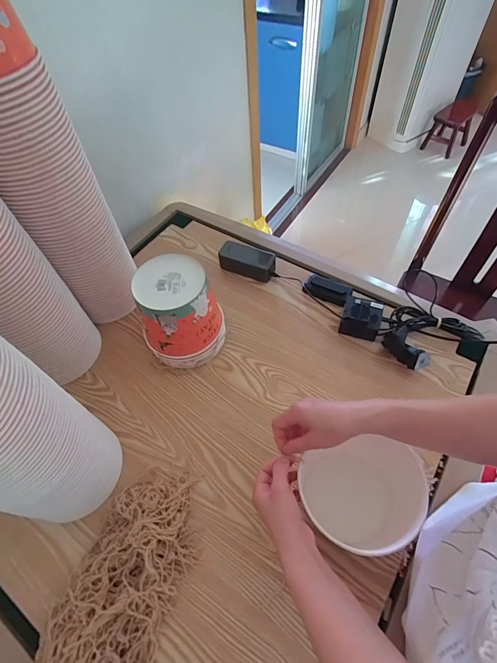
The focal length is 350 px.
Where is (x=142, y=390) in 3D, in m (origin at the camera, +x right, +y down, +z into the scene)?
(-0.209, 0.116, 0.692)

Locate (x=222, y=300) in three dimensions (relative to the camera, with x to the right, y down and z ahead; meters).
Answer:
(-0.058, -0.071, 0.799)

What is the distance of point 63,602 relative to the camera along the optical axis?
0.47 meters

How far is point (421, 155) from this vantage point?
2412mm

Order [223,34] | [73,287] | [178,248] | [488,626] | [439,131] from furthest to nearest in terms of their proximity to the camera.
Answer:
[439,131] → [223,34] → [178,248] → [73,287] → [488,626]

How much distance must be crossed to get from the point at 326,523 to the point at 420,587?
18.7 cm

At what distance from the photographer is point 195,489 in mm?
582

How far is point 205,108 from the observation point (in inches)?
52.04

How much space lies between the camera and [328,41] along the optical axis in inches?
69.89

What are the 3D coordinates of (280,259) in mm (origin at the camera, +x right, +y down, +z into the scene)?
(80, -177, 863)

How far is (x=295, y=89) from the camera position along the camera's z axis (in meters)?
2.12

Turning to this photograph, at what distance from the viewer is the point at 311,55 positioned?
1.90m

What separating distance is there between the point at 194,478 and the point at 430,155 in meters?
2.69

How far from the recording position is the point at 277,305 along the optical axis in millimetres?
793

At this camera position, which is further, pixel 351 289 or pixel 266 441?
pixel 351 289

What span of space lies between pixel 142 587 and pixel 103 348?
0.45 m

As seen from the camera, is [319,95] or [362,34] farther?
[362,34]

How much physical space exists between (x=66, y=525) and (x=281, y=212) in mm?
2057

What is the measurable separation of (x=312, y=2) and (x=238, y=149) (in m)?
1.02

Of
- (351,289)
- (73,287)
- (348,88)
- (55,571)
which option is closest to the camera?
(55,571)

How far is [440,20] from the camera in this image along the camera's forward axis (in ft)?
6.27

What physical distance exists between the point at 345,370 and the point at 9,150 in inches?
25.51

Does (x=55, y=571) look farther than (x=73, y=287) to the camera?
No
